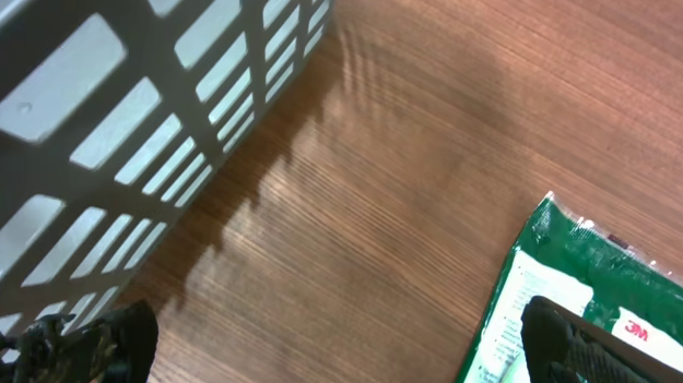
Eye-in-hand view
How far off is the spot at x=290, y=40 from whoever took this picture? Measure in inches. It's about 6.7 in away.
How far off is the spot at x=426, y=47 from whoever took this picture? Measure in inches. It's about 10.6 in away.
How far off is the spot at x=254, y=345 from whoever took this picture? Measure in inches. It's about 8.3 in away.
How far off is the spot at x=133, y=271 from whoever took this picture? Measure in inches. It's about 7.7 in away.
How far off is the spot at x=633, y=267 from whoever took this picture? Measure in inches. It's about 9.3 in away.
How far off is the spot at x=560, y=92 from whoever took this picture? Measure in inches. It's about 10.7 in away.
